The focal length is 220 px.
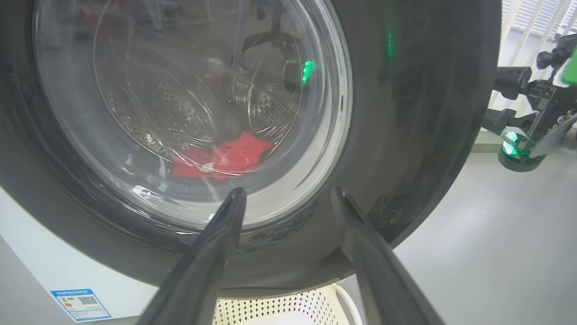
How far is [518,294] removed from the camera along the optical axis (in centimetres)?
54.6

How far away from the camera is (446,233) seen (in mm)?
741

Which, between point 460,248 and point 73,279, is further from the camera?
point 460,248

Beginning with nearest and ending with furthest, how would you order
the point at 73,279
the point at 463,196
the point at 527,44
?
the point at 73,279, the point at 463,196, the point at 527,44

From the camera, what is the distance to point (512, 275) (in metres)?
0.600

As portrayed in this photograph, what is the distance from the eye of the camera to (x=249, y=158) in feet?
1.165

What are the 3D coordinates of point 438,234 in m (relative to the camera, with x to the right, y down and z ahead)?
(0.510, 0.264, 0.730)

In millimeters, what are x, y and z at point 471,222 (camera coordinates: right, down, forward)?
(693, 246, 803)

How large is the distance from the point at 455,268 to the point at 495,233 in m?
0.299

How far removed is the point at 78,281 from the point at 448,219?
1.057 m

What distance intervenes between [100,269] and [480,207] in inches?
48.21

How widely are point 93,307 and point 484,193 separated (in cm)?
138.2

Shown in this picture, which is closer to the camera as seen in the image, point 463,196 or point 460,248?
point 460,248

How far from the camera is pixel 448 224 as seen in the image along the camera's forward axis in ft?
2.572

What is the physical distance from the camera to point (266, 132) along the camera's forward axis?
1.130 ft

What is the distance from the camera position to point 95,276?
34.3 centimetres

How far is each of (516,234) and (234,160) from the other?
3.395 feet

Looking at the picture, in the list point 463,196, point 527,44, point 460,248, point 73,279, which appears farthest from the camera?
point 527,44

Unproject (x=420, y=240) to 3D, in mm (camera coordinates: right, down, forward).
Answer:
(431, 271, 704)

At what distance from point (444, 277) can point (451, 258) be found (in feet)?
0.303

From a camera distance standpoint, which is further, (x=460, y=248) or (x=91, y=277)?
(x=460, y=248)

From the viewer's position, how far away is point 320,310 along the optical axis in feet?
1.415

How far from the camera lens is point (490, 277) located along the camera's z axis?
0.590 m
